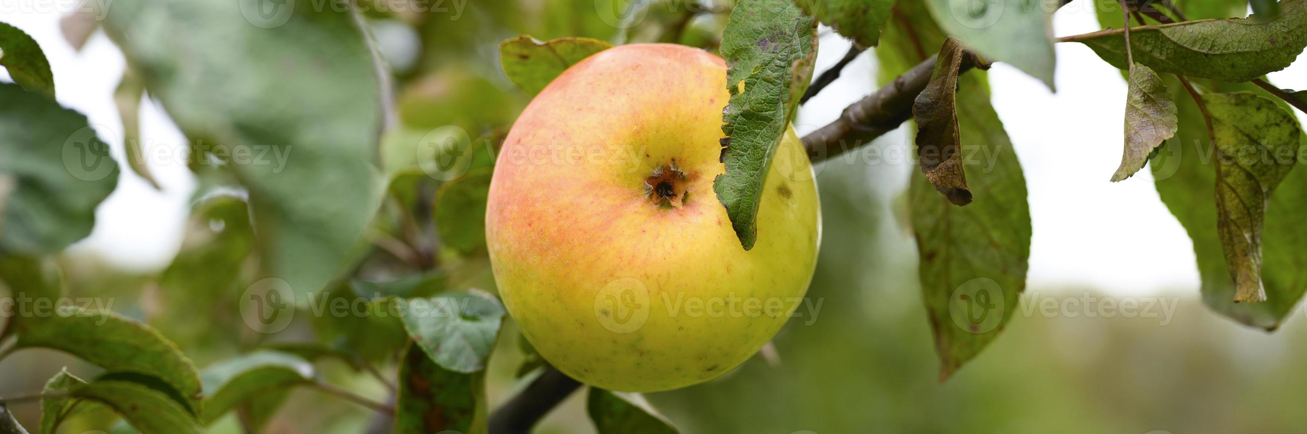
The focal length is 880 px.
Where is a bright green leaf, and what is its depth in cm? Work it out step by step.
Position in the image: (113, 346)
Opposite edges: (24, 318), (199, 378)
Apparent size = √((199 - 24)² + (378 - 318)²) = 185 px
True size ≈ 5.2 cm
Distance from the camera = focal length × true size / apparent size = 880 × 5.2 / 185 = 24.7 cm
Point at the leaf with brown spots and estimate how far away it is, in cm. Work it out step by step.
Position in the image: (942, 125)
Opposite edges: (944, 40), (950, 202)
Apparent size = √((950 - 944)² + (202 - 40)²) = 162 px
True size ≈ 3.3 cm
Distance from the camera = focal length × true size / apparent size = 880 × 3.3 / 162 = 17.9 cm
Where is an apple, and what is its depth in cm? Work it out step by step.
Position in the image: (643, 225)
Opposite edges: (578, 63), (706, 379)
Apparent size = √((706 - 578)² + (379 - 63)²) = 341 px
True size ≈ 7.7 cm
Distance from the camera = focal length × true size / apparent size = 880 × 7.7 / 341 = 19.9 cm
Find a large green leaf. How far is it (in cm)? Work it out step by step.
Position in the image: (1247, 176)
Opposite edges: (1242, 300), (1250, 93)
Apparent size = √((1250 - 1242)² + (300 - 93)²) = 207 px
True size ≈ 4.9 cm
Distance from the camera = focal length × true size / apparent size = 880 × 4.9 / 207 = 20.8 cm
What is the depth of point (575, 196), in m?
0.197
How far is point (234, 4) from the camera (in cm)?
11.2
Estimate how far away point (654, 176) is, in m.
0.205
